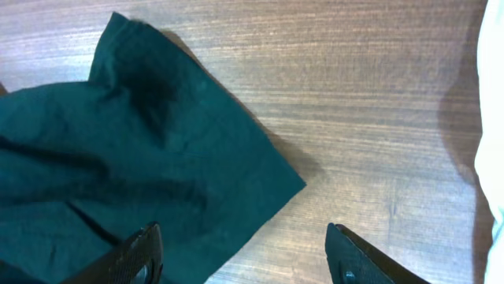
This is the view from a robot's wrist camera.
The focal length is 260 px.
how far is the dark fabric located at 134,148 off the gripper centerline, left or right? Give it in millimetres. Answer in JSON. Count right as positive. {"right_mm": -116}
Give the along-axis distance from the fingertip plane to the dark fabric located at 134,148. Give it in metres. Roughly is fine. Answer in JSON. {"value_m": 0.16}
